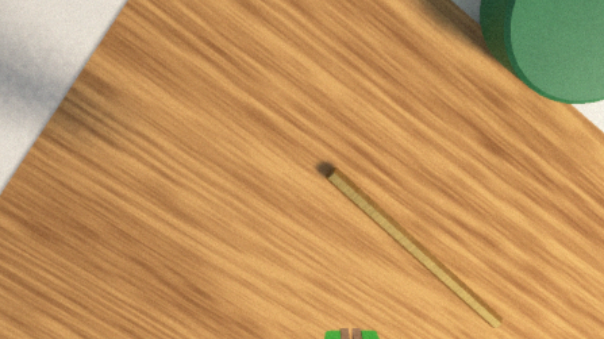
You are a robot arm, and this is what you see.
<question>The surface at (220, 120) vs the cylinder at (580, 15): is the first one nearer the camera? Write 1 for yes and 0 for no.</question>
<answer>0</answer>
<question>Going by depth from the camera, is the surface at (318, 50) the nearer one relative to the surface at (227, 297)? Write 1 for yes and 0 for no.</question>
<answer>1</answer>
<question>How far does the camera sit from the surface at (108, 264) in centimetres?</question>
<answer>21.1 cm.</answer>
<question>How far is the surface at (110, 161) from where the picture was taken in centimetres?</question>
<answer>19.7 cm.</answer>
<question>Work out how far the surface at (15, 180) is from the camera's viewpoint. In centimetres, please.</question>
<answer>19.9 cm.</answer>
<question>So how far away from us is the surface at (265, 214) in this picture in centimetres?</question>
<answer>20.5 cm.</answer>
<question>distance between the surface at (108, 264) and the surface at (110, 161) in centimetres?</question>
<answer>3.6 cm.</answer>
